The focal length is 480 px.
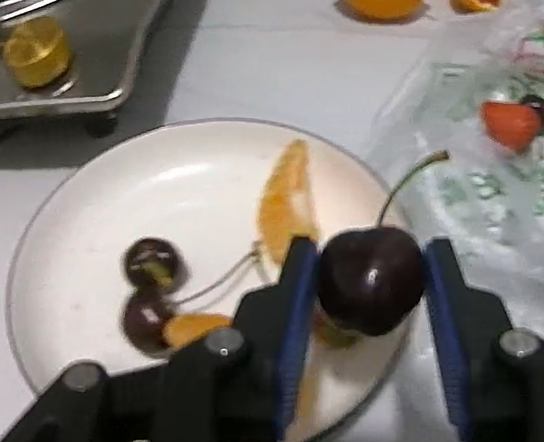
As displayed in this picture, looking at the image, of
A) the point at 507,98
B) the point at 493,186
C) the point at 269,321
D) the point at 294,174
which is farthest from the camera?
the point at 507,98

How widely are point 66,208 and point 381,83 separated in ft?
0.780

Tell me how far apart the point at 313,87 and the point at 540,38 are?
0.169 meters

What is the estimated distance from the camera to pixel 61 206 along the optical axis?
232 millimetres

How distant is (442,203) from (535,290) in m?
0.074

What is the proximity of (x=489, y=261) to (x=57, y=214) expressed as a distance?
0.220m

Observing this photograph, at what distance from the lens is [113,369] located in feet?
0.641

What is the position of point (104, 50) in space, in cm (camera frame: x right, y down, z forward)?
(-10.1, -9.3, 25.2)

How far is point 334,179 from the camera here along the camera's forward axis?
23.9 centimetres

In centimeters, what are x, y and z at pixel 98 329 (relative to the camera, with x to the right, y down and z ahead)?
(-8.2, 5.2, 20.9)

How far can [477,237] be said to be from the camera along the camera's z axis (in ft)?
0.767

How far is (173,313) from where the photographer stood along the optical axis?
0.192 meters

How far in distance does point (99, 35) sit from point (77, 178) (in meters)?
0.088

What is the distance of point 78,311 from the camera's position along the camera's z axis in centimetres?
21.5

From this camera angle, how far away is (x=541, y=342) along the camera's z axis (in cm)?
7.3

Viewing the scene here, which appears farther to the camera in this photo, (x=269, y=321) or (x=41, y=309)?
(x=41, y=309)

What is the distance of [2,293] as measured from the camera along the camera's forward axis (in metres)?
0.234

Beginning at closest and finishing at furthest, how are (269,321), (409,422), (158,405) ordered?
(158,405) < (269,321) < (409,422)

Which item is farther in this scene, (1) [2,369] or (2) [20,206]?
(2) [20,206]

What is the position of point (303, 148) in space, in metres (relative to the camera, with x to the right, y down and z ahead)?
(0.015, -0.034, 0.225)

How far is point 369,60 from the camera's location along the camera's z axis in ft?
1.180

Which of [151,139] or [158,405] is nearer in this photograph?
[158,405]

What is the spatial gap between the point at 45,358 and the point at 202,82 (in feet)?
0.791
